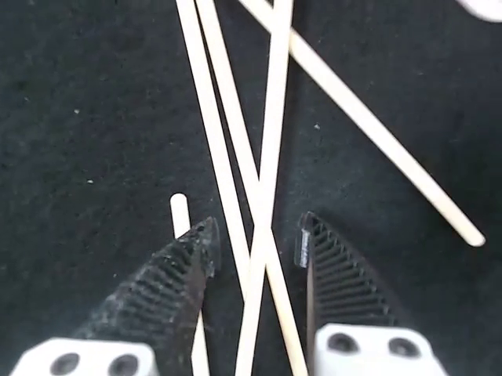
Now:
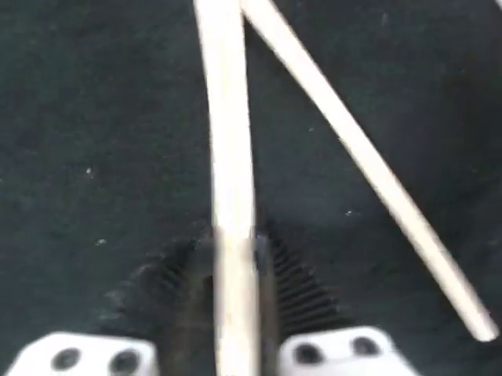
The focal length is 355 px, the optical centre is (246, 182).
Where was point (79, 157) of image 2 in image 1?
[66, 98]
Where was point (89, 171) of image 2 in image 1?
[74, 110]
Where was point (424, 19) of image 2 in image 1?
out of view
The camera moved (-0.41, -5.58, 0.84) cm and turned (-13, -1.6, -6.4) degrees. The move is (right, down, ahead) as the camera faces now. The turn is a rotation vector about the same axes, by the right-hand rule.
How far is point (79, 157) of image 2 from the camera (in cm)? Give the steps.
Match in image 1: (66, 98)
Lens distortion: small
Without the rotation = (66, 98) rotated by (13, 1.6, 6.4) degrees = (78, -13)
Disparity in y = -13 - 157 = -170 px
Pixels from centre = -13 - 182 = -195 px
Depth = (focal length × move down - pixels from centre × move ahead) / disparity = (355 × (-5.58) - (-195) × 0.84) / (-170) = (-1980.9 - (-163.8)) / (-170) = -1817.1 / (-170) = 10.7 cm
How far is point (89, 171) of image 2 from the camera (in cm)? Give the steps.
Match in image 1: (74, 110)
Lens distortion: small
Without the rotation = (74, 110) rotated by (13, 1.6, 6.4) degrees = (87, 2)
Disparity in y = 2 - 171 = -169 px
Pixels from centre = 2 - 182 = -180 px
Depth = (focal length × move down - pixels from centre × move ahead) / disparity = (355 × (-5.58) - (-180) × 0.84) / (-169) = (-1980.9 - (-151.2)) / (-169) = -1829.7 / (-169) = 10.8 cm
